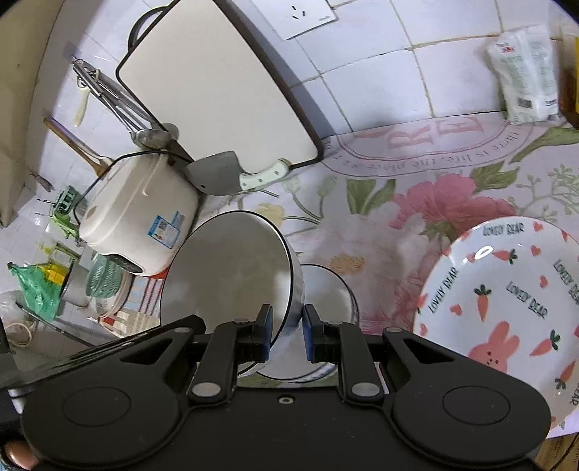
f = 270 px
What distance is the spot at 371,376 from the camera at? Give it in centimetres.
6.2
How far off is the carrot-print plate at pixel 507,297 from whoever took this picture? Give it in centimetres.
18.3
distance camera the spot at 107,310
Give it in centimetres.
64.2
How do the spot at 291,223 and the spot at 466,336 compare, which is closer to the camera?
spot at 466,336
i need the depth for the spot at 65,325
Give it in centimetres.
130.1
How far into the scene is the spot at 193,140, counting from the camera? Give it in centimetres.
48.5
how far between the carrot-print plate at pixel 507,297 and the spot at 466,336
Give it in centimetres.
5.4
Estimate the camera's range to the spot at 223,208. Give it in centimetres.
53.8
